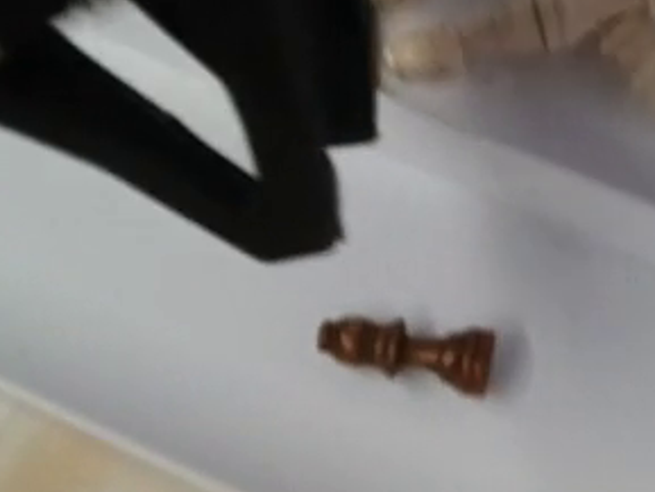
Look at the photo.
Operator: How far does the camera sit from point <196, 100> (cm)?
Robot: It's 31.3 centimetres away.
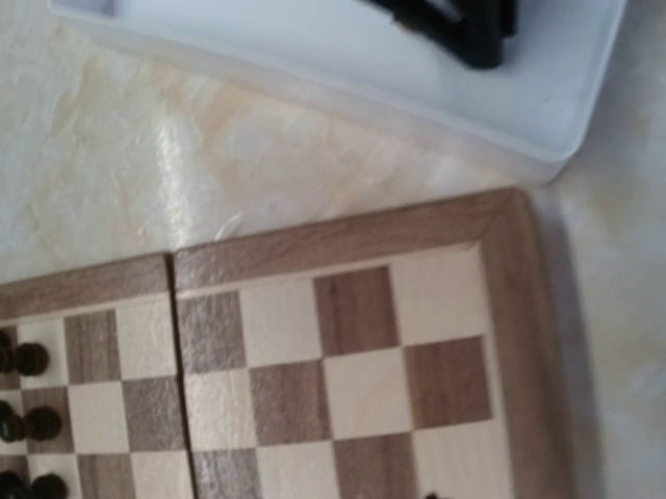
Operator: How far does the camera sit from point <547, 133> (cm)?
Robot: It's 21.0 centimetres away.
